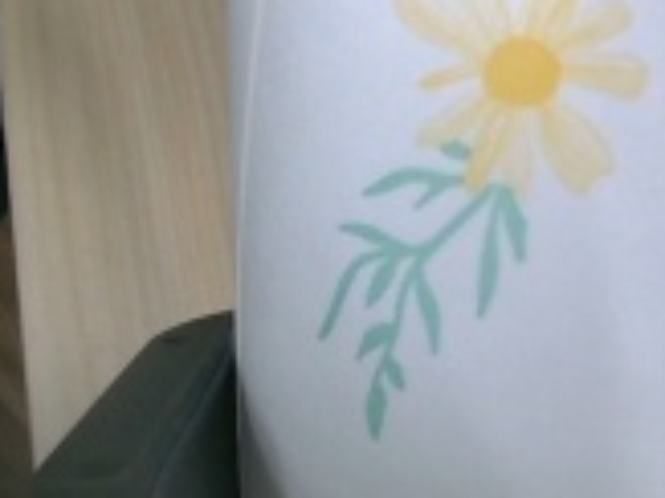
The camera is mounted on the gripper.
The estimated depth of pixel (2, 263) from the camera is 13.1 inches.
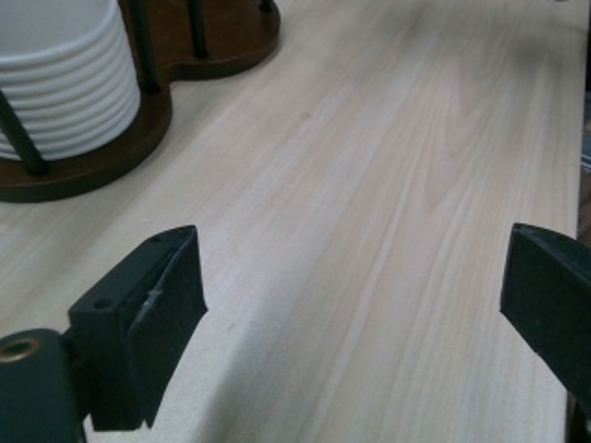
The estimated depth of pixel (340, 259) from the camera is 6.7 inches.
